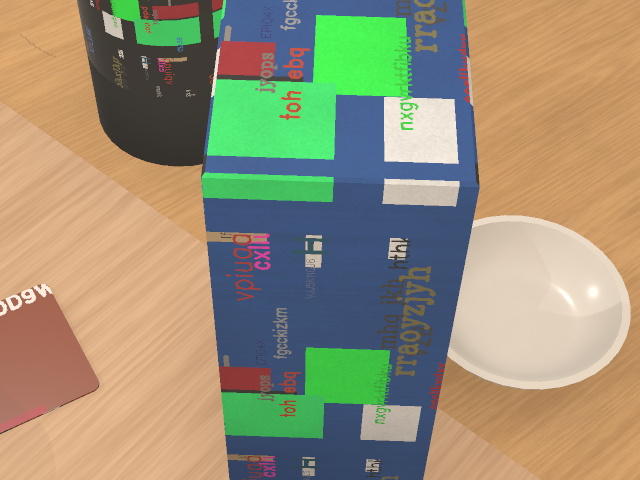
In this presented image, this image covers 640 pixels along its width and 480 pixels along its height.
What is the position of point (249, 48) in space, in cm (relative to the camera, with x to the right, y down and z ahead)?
(-1.7, -4.5, 26.7)

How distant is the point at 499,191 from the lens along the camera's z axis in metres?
0.472

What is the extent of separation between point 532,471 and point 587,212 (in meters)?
0.123

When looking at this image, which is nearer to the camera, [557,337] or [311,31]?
[311,31]

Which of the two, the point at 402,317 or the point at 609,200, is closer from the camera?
the point at 402,317

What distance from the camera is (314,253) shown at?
262 mm

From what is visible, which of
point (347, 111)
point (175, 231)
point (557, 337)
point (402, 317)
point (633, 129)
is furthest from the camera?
point (633, 129)

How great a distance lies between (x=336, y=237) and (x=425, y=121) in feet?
0.107

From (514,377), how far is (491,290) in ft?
0.137

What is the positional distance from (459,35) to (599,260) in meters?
0.180

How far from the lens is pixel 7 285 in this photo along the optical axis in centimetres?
43.7

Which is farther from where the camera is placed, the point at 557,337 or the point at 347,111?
the point at 557,337

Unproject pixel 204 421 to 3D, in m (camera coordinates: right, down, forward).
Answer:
(-0.041, 0.064, 0.401)

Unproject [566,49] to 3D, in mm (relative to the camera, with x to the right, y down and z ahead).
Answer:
(115, -89, 528)

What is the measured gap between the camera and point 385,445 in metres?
0.331

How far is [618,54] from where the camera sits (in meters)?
0.527

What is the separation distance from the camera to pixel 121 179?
47.2 cm

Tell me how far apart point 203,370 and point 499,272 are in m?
0.120

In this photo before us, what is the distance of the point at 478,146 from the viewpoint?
19.22 inches

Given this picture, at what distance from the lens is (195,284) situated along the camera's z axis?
439 mm

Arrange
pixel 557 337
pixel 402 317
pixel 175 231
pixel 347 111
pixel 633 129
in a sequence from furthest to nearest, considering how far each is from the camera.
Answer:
pixel 633 129 → pixel 175 231 → pixel 557 337 → pixel 402 317 → pixel 347 111

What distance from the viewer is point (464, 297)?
432 millimetres

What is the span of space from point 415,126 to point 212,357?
0.622 ft
